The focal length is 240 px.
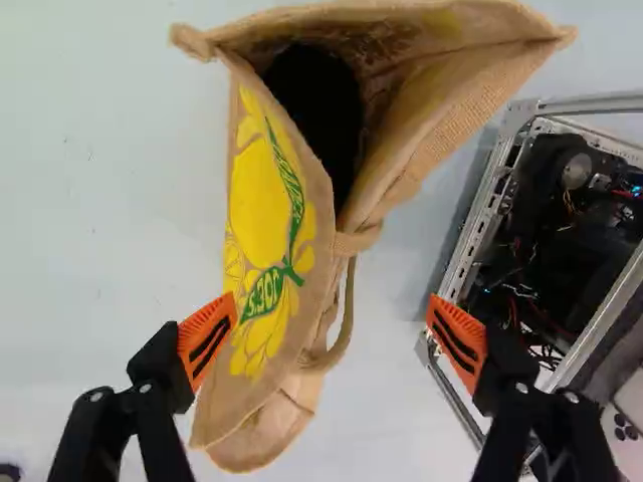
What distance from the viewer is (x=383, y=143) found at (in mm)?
206

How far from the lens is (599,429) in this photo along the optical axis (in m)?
0.09

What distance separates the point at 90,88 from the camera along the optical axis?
1.108ft

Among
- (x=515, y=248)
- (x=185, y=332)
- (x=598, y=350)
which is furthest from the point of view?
(x=515, y=248)

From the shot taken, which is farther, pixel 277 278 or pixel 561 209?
pixel 561 209

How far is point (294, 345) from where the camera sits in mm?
236

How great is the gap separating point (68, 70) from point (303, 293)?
47.0cm

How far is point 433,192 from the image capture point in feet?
1.63

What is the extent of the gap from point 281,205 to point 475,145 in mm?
421

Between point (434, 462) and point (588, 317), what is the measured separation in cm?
103.6

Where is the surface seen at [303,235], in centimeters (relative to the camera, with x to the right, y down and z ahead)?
(-2.6, -1.5, 23.5)

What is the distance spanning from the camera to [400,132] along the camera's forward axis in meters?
0.18

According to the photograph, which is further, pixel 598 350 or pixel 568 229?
pixel 568 229

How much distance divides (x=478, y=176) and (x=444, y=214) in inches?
3.97

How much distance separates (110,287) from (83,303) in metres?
0.07

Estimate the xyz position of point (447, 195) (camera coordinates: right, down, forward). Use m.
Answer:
(0.246, -0.116, 0.506)

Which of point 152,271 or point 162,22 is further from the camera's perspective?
point 152,271

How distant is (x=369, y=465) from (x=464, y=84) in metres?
1.21

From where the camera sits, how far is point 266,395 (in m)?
0.24

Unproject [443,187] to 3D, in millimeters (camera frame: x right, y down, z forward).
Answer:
(233, -131, 497)

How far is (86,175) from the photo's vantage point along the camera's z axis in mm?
381

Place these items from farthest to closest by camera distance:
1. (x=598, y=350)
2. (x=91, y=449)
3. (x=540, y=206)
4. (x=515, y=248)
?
1. (x=515, y=248)
2. (x=540, y=206)
3. (x=598, y=350)
4. (x=91, y=449)

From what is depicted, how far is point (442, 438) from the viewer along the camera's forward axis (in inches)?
36.22
